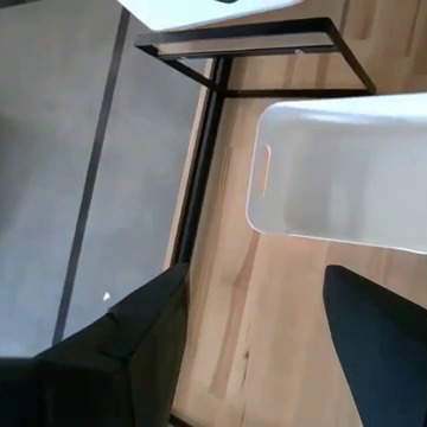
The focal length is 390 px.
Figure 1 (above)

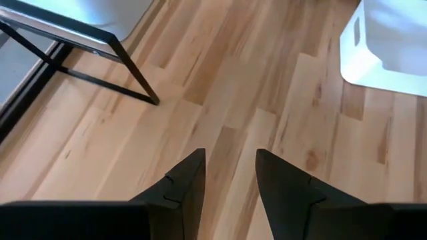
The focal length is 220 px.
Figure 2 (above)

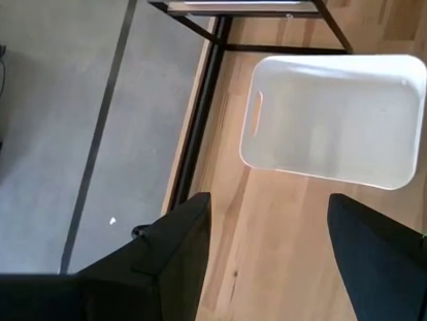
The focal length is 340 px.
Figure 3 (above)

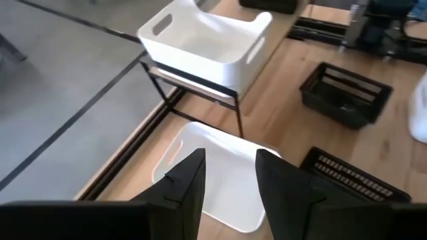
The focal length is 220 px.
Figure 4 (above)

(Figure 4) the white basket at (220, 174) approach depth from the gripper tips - 281 millimetres
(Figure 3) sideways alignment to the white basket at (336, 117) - 109 millimetres right
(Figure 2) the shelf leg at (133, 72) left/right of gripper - left
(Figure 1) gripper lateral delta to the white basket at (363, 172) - 138 millimetres right
